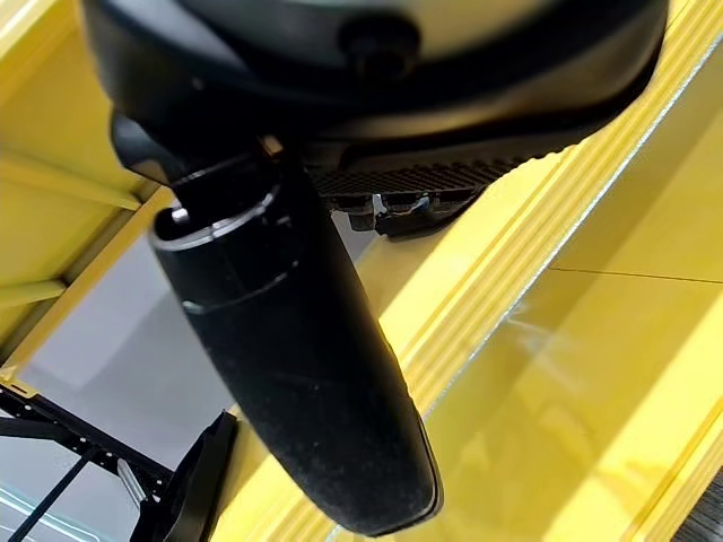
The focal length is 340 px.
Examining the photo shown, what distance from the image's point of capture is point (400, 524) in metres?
0.08

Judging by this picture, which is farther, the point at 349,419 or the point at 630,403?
the point at 630,403

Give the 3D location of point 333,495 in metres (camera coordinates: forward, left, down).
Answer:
(0.076, 0.006, 0.048)

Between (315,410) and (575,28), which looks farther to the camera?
(315,410)

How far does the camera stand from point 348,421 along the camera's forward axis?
0.224ft

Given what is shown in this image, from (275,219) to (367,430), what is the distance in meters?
0.05

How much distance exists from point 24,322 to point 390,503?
808 mm

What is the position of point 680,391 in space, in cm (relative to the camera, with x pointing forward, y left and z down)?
(40.3, -37.9, 13.2)

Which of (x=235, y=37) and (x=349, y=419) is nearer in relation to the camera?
(x=235, y=37)

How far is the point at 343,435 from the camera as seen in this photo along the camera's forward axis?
6.9 centimetres

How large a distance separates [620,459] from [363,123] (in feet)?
1.72

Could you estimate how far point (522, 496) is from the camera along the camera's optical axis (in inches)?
18.04

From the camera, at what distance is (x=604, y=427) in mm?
438

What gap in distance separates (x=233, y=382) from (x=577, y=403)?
21.94 inches

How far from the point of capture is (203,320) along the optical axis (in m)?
0.06

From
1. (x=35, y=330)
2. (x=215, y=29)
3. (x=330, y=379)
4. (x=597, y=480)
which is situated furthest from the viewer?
(x=35, y=330)

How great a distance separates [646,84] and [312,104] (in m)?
0.06

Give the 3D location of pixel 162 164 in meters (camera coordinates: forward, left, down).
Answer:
(0.055, 0.032, -0.018)

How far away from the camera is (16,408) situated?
2.110 ft

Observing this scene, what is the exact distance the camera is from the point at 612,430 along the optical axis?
42.9 centimetres

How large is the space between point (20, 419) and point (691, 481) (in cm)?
104.7

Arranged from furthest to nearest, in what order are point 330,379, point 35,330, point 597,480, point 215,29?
point 35,330, point 597,480, point 330,379, point 215,29

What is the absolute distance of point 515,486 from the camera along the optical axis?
475mm
